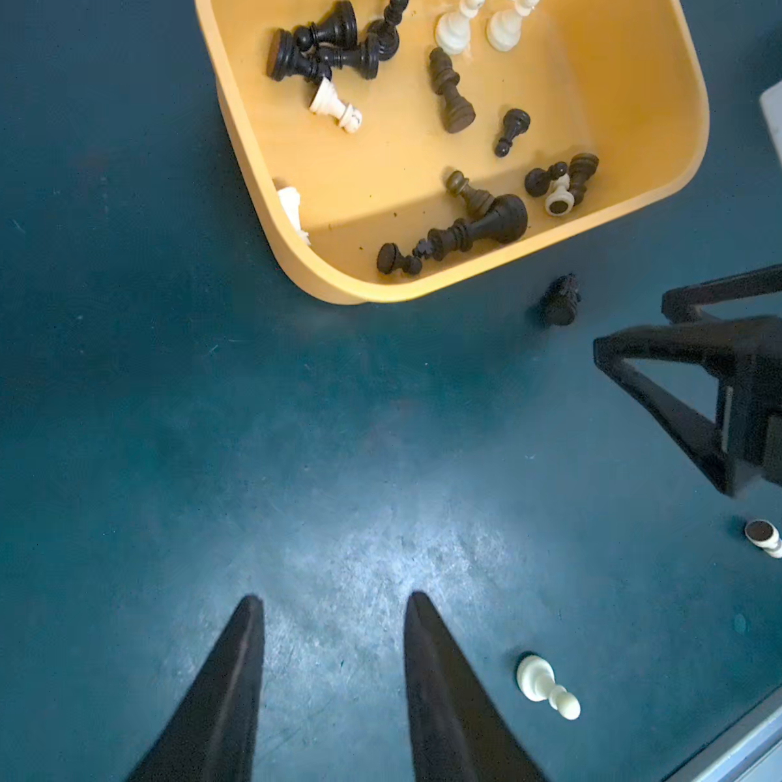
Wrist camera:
The small cream-white plastic pawn at x=453, y=34 doesn't move. Which way, right or left, does the shallow yellow-orange plastic tub at x=601, y=74 need to travel in the image to reach it? Answer in JSON.

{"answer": "left"}

right or left: where does the toppled cream-white pawn at x=327, y=104 have to go to get to the small cream-white plastic pawn at x=453, y=34? Answer in JSON.

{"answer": "right"}

For the gripper to back away from the toppled cream-white pawn at x=327, y=104, is the correct image-space direction up or down? Answer in JSON.

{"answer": "down"}

